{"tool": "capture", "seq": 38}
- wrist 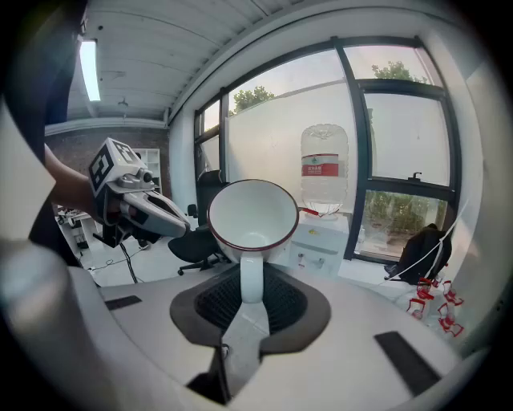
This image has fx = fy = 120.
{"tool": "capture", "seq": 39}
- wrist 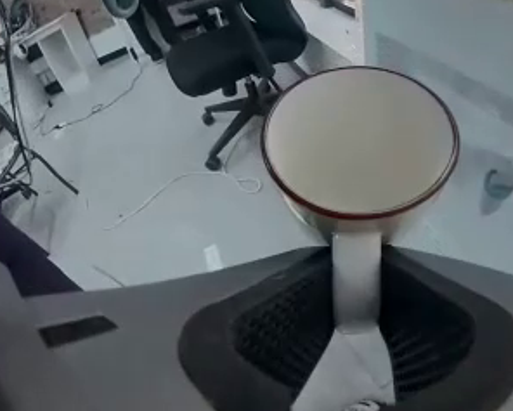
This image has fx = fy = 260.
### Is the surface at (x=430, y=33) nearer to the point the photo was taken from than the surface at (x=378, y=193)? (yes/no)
No.

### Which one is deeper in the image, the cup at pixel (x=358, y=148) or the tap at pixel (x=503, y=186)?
The tap.

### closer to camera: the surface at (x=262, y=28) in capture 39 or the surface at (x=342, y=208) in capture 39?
The surface at (x=342, y=208) in capture 39.

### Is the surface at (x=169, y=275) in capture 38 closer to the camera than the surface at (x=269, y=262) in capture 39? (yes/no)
No.

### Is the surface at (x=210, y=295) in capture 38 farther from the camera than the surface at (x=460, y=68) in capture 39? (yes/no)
No.

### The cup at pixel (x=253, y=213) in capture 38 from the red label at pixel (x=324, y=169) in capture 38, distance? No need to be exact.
514 mm.

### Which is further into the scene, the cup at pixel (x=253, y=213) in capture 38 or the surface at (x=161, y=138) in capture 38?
The surface at (x=161, y=138) in capture 38.

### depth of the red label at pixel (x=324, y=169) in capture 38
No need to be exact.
492 mm.

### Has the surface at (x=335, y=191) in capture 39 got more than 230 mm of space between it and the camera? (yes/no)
No.

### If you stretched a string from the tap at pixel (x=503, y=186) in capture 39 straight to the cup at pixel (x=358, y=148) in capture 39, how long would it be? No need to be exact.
151 mm.

